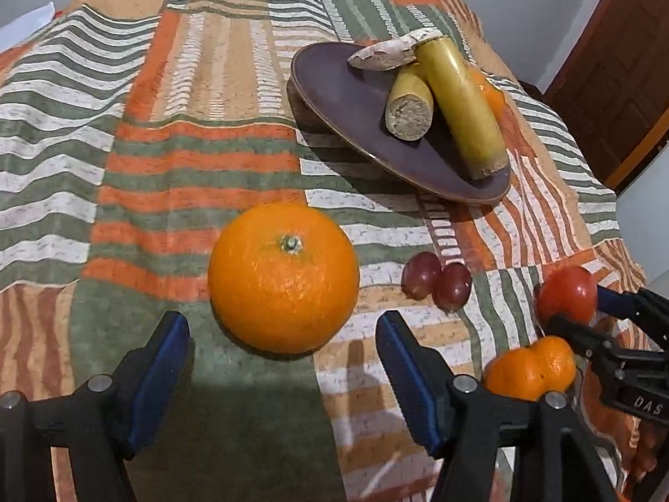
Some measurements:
- With a dark bar growing down from the image's top, would the large orange at <284, 277> stay uncovered longer than the pale tuber?
A. no
B. yes
- B.
- If the camera's far clipping plane were pulled steadily inward, which of the pale tuber or the large orange at <284, 277> would get clipped first?
A. the large orange
B. the pale tuber
- B.
- If the robot turned its wrist camera as little as possible so that the patterned cloth at <65, 151> just slipped out of view, would it turn right or left?
A. left
B. right
- B.
